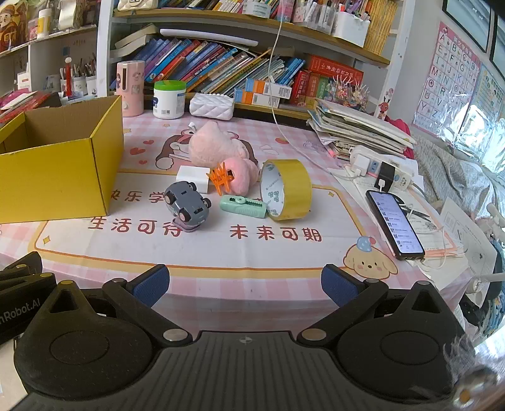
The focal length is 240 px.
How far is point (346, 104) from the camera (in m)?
0.704
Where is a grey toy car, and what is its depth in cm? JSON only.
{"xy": [187, 204], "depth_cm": 28.0}
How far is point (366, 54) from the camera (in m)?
0.579
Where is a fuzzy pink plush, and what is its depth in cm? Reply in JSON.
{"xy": [221, 155], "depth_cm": 38.5}
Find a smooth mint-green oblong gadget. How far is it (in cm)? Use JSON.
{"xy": [243, 205], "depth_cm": 33.6}
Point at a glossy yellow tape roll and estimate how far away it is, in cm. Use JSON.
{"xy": [286, 193], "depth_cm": 29.9}
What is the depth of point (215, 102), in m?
0.600
